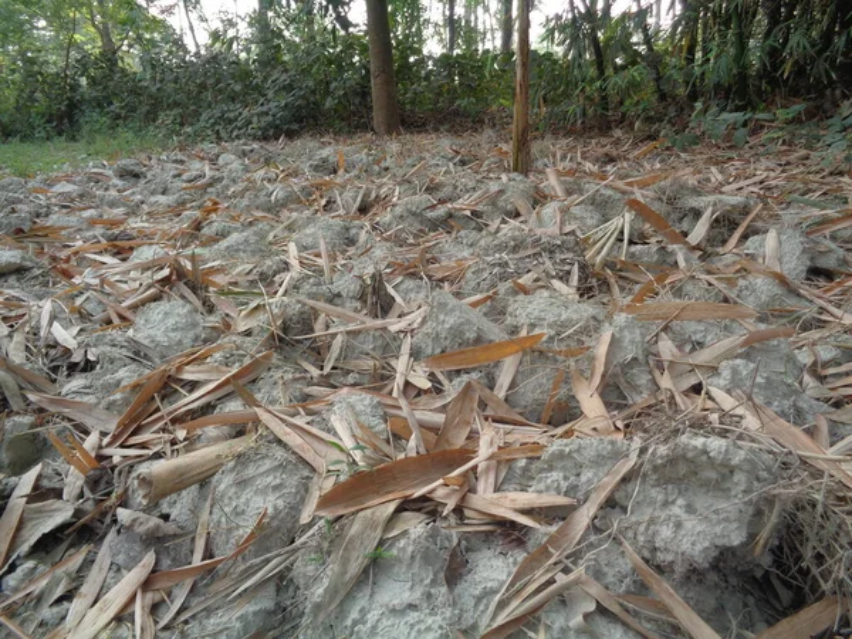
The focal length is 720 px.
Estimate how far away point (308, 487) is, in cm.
68.8
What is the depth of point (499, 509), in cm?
64.3
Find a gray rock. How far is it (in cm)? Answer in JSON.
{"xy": [695, 501], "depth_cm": 61.6}
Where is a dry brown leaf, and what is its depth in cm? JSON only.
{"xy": [567, 531], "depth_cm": 61.5}
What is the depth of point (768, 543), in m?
0.585
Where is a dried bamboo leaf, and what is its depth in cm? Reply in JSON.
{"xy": [391, 482], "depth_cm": 66.6}
